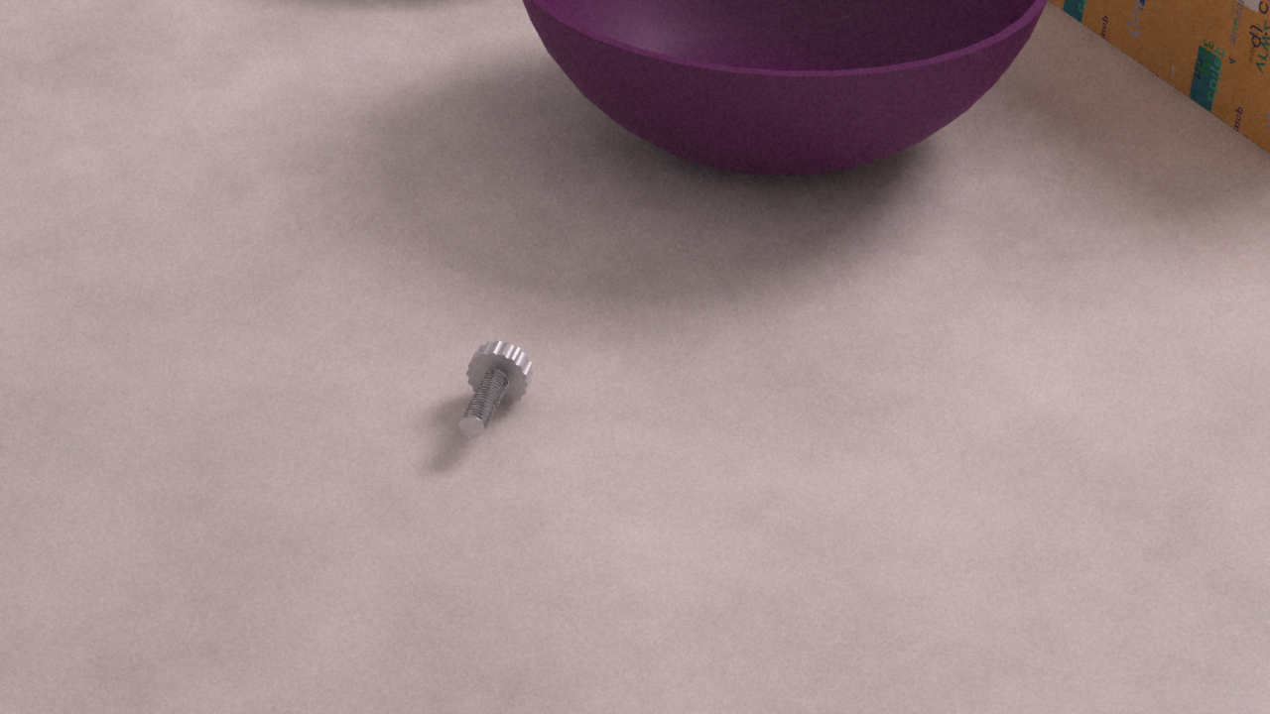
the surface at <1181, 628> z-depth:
39 centimeters
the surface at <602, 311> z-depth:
48 centimeters
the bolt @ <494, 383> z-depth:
43 centimeters
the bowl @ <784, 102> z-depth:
48 centimeters
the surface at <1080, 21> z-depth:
62 centimeters
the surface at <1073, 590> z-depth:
39 centimeters
